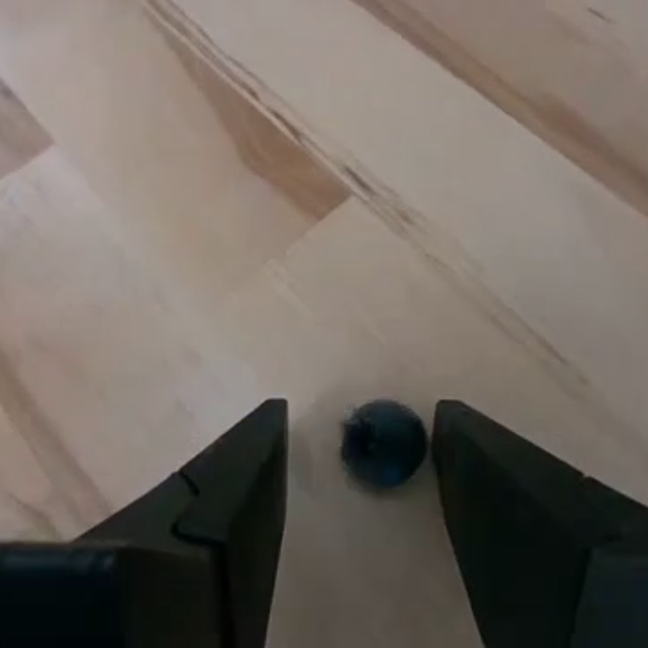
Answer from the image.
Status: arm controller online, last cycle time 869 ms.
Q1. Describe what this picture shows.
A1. A small, dark, round object that looks like a blueberry sits on a pale wooden surface between two black gripper fingers.

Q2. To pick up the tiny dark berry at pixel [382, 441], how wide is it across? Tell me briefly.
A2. I'd say 1.5 cm.

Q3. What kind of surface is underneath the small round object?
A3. A light wooden surface

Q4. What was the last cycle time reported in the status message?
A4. The last cycle time was 869 ms.

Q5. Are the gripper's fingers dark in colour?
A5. Yes, the gripper's fingers are dark.

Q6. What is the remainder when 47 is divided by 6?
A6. Five

